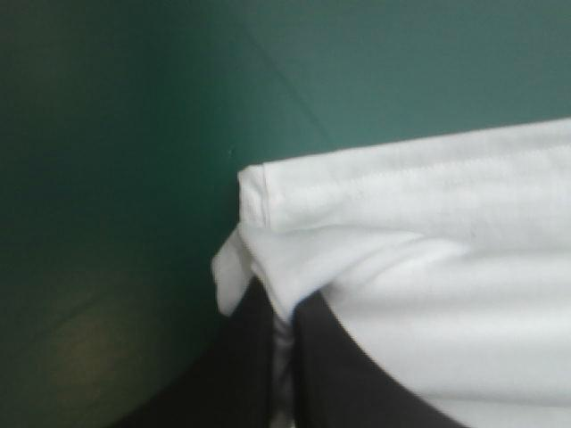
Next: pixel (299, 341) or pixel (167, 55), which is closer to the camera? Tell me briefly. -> Looks like pixel (299, 341).
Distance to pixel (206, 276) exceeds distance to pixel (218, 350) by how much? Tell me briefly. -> About 0.088 metres further away.
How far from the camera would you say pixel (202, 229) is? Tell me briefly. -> Roughly 0.170 metres.
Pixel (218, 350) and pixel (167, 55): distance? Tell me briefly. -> About 0.133 metres apart.
